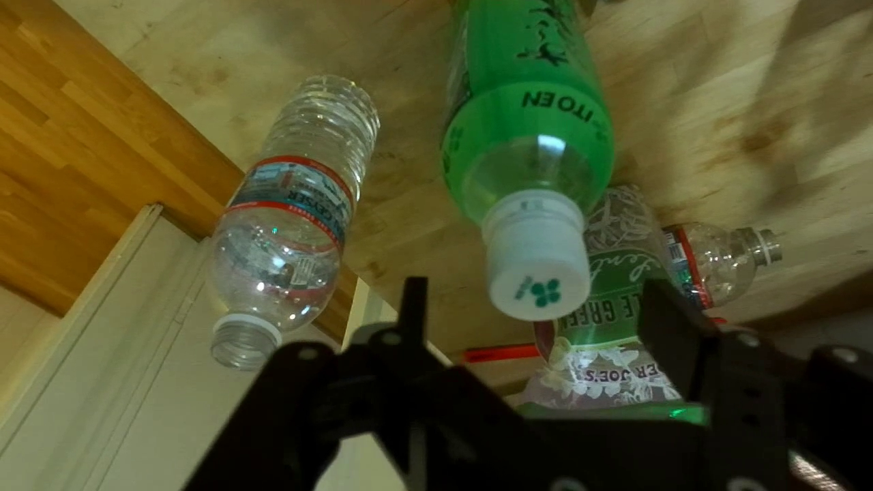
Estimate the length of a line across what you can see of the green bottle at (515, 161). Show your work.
Physical size ≈ 6.0 cm
Opposite edges: (442, 161), (613, 161)
Size in the image = 613 − 442 = 171 px
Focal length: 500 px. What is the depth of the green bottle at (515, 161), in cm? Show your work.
Distance = focal length × physical size ÷ size in the image = 500 × 6.0 ÷ 171 = 17.5 cm
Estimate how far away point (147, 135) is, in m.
1.480
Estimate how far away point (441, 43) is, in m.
0.308
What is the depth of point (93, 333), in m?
1.402
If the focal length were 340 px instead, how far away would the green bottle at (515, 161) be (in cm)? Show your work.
Distance = focal length × physical size ÷ size in the image = 340 × 6.0 ÷ 171 = 11.9 cm
